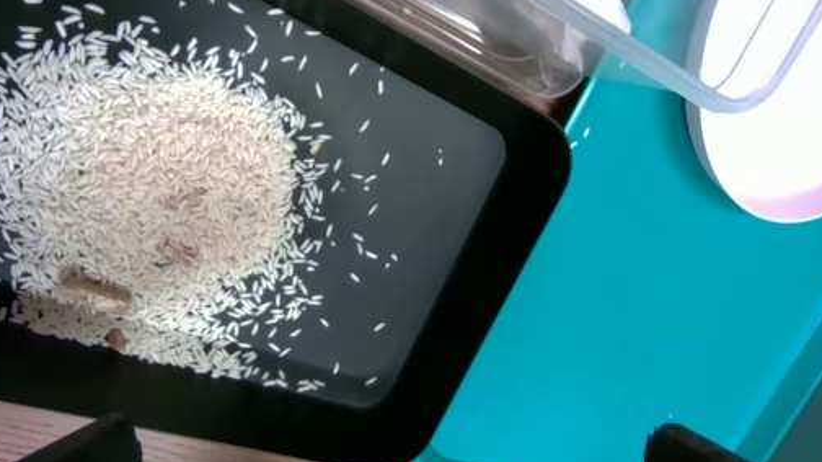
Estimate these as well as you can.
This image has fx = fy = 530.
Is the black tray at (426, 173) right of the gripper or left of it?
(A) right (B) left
A
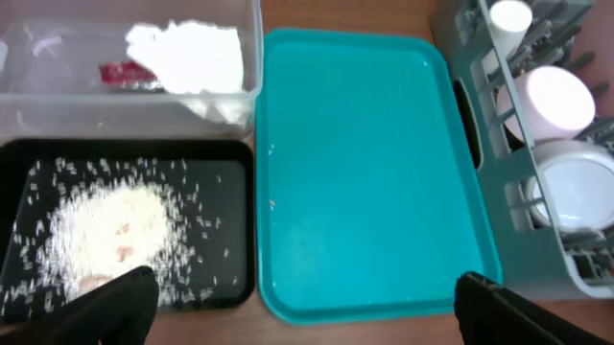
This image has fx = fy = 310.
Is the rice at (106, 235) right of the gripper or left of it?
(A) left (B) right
A
